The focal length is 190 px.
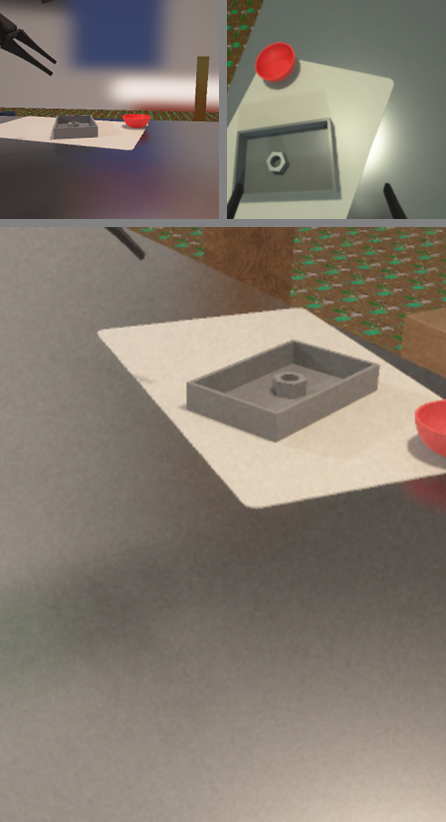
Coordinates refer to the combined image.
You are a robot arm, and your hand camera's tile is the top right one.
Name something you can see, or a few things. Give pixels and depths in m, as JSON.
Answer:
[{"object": "bowl", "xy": [276, 62], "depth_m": 0.415}, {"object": "nut", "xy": [272, 162], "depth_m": 0.325}, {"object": "tray", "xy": [300, 155], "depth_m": 0.328}]

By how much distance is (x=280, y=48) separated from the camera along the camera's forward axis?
40.3 centimetres

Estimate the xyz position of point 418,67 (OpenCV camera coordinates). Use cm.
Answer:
(14.0, -7.1, 35.7)

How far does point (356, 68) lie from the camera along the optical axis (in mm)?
379

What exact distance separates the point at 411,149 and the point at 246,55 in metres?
0.411

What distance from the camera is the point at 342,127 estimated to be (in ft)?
1.109

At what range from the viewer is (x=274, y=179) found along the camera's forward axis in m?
0.320

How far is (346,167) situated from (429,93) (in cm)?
18.2

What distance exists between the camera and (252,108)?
387mm

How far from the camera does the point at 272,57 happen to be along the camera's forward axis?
1.352ft

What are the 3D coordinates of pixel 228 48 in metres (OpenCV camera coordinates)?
(-0.851, -0.482, 1.417)

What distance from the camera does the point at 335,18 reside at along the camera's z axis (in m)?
0.435

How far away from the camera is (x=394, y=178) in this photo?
0.297 metres
